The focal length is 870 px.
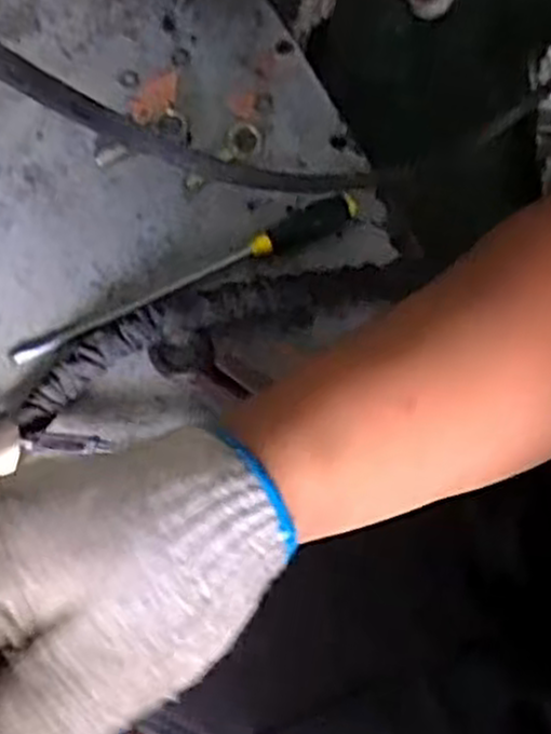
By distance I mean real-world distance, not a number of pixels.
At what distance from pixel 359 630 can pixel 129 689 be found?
23.6 cm

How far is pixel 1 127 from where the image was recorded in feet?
3.406

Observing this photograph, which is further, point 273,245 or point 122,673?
point 273,245

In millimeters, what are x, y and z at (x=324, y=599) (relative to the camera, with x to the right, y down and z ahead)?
(26, 124, 453)

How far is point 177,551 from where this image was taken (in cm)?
24.3

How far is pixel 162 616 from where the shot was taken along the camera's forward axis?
0.778 feet

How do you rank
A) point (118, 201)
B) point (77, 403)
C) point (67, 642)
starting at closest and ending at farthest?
1. point (67, 642)
2. point (77, 403)
3. point (118, 201)

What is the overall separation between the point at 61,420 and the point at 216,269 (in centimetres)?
23.0

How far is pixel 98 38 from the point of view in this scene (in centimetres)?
109.6

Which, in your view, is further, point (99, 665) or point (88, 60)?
point (88, 60)

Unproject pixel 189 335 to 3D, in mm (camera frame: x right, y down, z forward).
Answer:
(-91, -33, 928)

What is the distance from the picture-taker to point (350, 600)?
451 mm

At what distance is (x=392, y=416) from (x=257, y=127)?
77.9 centimetres

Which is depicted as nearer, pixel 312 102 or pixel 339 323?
pixel 339 323

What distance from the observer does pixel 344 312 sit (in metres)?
0.936

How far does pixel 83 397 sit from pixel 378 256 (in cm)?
36.1

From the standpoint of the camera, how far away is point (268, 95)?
1.074m

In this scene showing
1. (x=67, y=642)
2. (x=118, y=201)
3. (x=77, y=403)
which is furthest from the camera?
(x=118, y=201)

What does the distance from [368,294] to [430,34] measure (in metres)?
1.291

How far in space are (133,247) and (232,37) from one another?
31.3 centimetres

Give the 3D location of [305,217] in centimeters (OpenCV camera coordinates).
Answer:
(3.4, -16.7, 99.5)

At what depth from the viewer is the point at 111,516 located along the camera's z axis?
23.9 cm

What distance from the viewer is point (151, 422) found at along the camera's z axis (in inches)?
35.89
